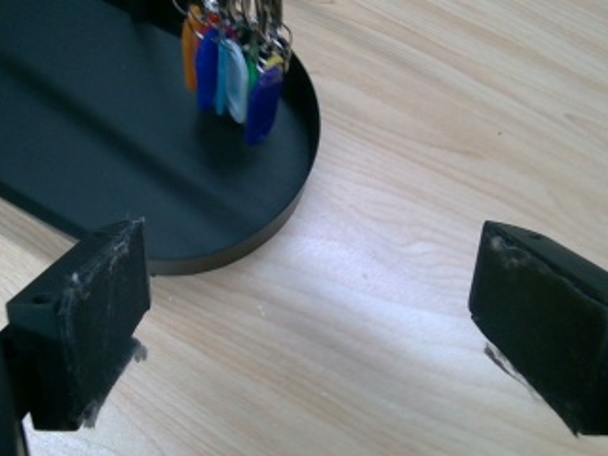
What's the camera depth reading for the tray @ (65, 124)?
22.3 centimetres
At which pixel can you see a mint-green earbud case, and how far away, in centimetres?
Not in view
